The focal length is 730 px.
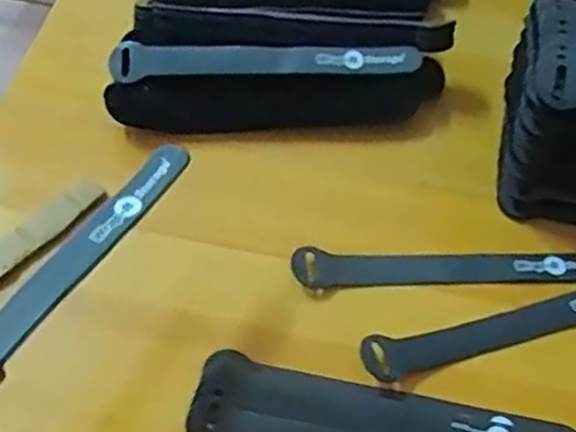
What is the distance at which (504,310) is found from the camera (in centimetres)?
41.8

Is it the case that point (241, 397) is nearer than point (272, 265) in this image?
Yes

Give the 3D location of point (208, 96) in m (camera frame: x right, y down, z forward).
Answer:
(-0.052, -0.078, 0.481)

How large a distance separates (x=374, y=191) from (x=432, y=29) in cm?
11.2

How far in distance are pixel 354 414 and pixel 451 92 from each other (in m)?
0.25

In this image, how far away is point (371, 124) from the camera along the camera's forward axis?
0.50 m

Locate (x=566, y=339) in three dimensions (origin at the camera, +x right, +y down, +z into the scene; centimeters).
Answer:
(15.8, 7.0, 41.0)

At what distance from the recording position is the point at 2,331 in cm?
29.3

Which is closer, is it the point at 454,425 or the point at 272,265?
the point at 454,425

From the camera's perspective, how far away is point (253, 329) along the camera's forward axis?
40.4cm

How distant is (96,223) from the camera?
1.080 feet

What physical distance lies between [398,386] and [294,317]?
0.07 metres

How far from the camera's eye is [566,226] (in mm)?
455

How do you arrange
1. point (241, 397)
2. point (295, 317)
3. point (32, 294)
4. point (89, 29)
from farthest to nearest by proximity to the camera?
point (89, 29) > point (295, 317) > point (241, 397) > point (32, 294)

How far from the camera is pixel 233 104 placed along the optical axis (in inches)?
19.08

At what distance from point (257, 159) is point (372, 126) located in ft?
0.29

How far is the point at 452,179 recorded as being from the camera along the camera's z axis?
0.47m

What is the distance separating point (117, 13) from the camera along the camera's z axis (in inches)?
21.73

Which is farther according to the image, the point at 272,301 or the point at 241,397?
the point at 272,301

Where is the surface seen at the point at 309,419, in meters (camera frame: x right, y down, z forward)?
(0.011, 0.106, 0.373)

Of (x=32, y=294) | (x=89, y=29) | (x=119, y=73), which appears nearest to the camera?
(x=32, y=294)

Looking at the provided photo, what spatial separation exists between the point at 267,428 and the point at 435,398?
0.09m

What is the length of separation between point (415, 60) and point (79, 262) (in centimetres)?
26.6
